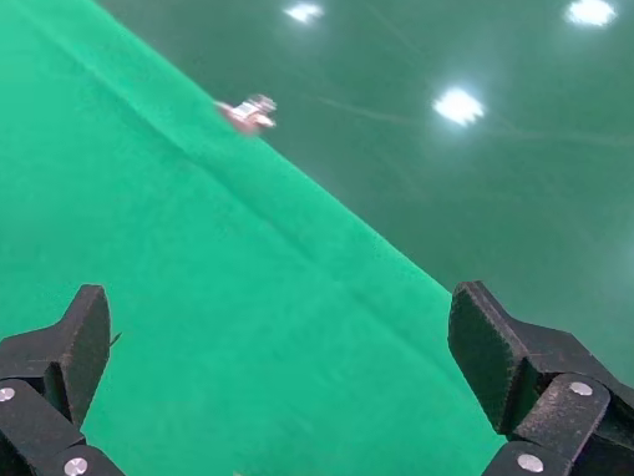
What's the range from the camera to the point at (x=602, y=193)?
1. 0.609 m
2. 0.147 m
3. 0.299 m
4. 1.242 m
1. 0.609 m
What's the range from the camera to the point at (x=633, y=96)?
1. 0.679 m
2. 1.421 m
3. 6.224 m
4. 2.974 m
1. 0.679 m
What's the range from the camera to the point at (x=622, y=175)?
1. 0.139 m
2. 0.620 m
3. 0.294 m
2. 0.620 m
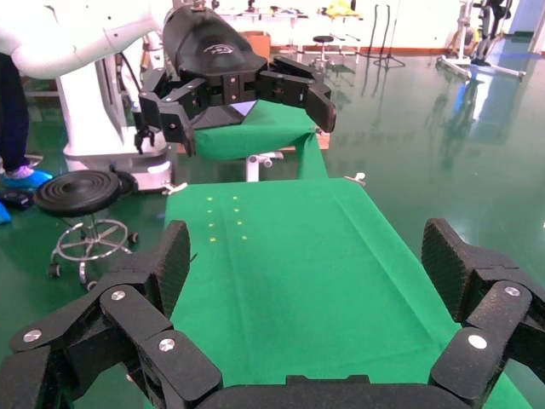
What's the range from the camera to the point at (x=440, y=158)?
1. 2.467 m
2. 1.451 m
3. 4.193 m
1. 2.467 m
What's the range from the camera to the point at (x=106, y=111)?
1. 1.860 m
2. 0.916 m
1. 1.860 m
What's the range from the camera to the point at (x=535, y=227)?
1. 0.903 m
2. 1.839 m
2. 1.839 m
